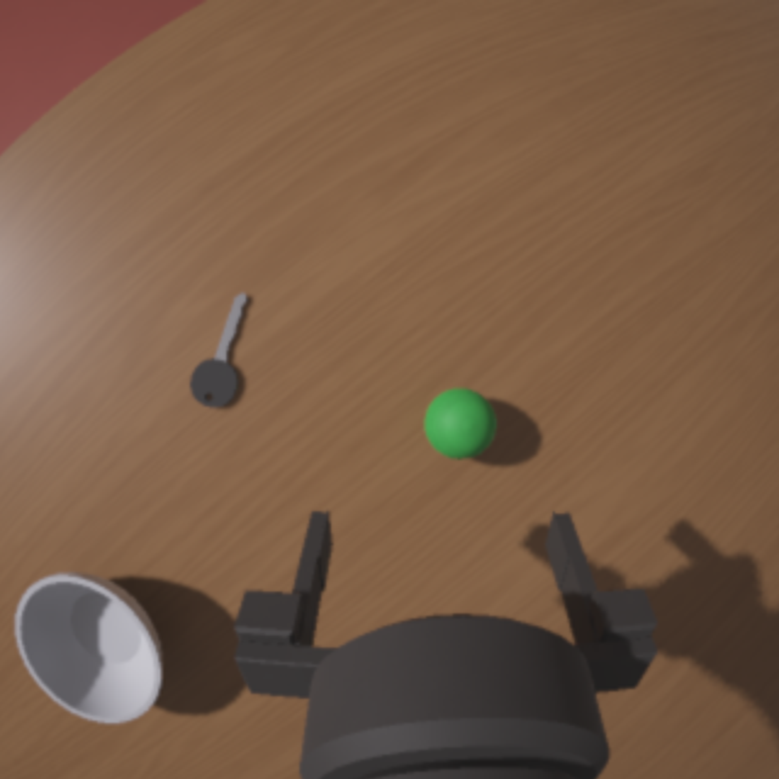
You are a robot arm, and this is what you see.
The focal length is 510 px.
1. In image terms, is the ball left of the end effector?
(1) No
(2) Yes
(1) No
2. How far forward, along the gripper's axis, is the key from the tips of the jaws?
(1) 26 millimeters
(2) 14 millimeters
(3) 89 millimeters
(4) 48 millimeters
(3) 89 millimeters
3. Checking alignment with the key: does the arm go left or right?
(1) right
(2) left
(2) left
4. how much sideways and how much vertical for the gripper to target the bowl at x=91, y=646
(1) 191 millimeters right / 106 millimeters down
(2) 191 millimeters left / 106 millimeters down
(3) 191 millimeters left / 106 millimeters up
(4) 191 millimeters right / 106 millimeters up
(2) 191 millimeters left / 106 millimeters down
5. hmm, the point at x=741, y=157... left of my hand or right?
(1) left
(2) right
(2) right
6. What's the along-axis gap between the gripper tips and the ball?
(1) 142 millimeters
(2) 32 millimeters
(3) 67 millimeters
(3) 67 millimeters
